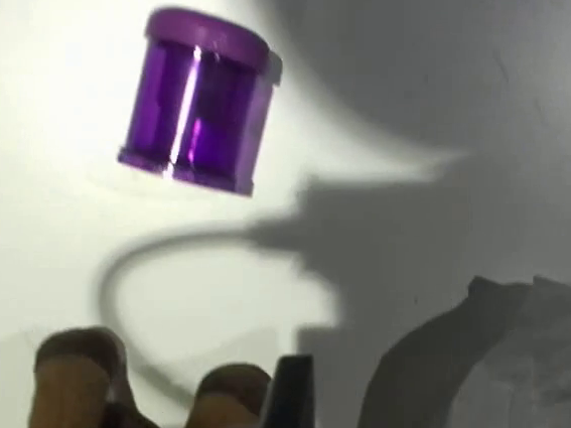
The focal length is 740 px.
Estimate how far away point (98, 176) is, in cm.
30.3
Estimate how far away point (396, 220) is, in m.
0.322
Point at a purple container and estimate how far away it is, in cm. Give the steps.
Pixel: (197, 111)
Edge pixels: (181, 180), (221, 19)
Size in the image = sqrt((221 - 181)^2 + (180 - 19)^2) = 166 px
Physical size ≈ 5.8 cm
Depth = focal length * physical size / size in the image = 740 * 5.8 / 166 = 25.9 cm
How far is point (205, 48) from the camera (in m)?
0.258
